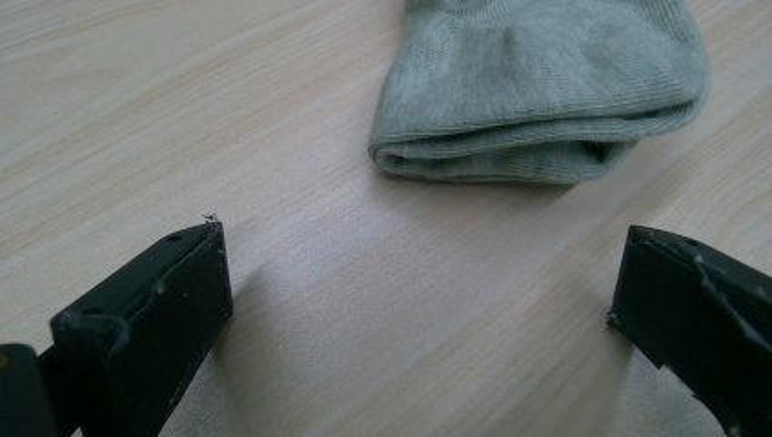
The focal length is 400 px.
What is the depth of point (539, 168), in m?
0.099
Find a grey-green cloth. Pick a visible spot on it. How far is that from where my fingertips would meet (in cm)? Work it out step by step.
Where the fingertips would meet: at (419, 245), depth ≈ 11.4 cm
Grey-green cloth: at (532, 86), depth ≈ 8.6 cm
Forward = object depth − fingertip depth = 8.6 − 11.4 = -2.8 cm
Right of the fingertips ≈ 2.3 cm
Down from the fingertips ≈ -3.6 cm
Straight-line distance = √(forward² + right² + down²) = √((-2.8)² + 2.3² + (-3.6)²) = 5.1 cm
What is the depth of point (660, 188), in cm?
11.2
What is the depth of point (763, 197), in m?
0.111
